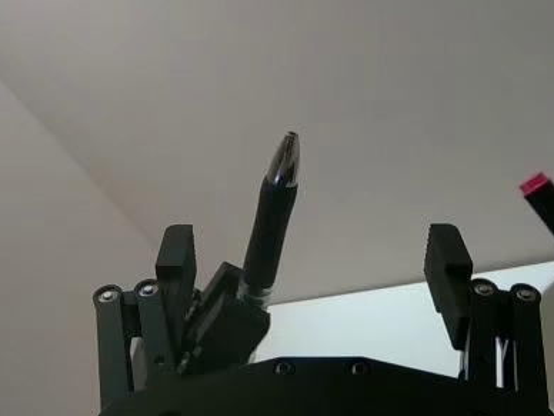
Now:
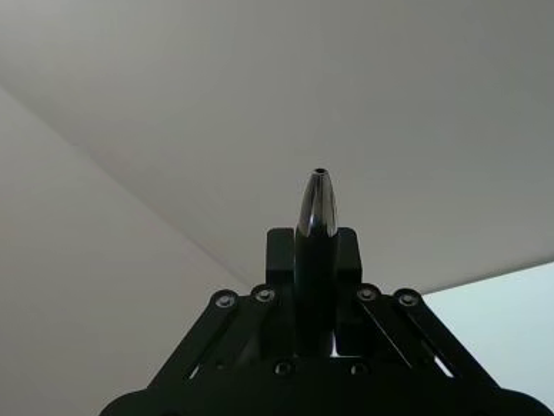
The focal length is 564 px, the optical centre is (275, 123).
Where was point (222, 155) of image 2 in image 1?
[170, 136]
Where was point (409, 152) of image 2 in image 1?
[348, 159]
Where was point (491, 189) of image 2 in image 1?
[416, 203]
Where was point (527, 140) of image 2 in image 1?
[454, 163]
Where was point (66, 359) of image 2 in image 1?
out of view
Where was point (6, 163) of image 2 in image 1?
out of view
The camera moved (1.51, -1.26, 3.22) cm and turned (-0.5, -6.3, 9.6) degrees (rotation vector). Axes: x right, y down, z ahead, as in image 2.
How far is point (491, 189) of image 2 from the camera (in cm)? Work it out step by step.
In image 1: (416, 203)
Lens distortion: small
With the camera's turn undone = (416, 203) rotated by (0.5, 6.3, -9.6) degrees = (495, 170)
Disparity in y = 170 - 189 = -19 px
Pixels from centre = 170 - 123 = 47 px
Depth = (focal length * move down - pixels from centre * move ahead) / disparity = (564 * (-1.26) - 47 * 3.22) / (-19) = (-710.64 - 151.34) / (-19) = -861.98 / (-19) = 45.4 cm
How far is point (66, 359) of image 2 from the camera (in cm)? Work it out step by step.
In image 1: out of view, so can't triangulate
Estimated depth ~ 74.3 cm
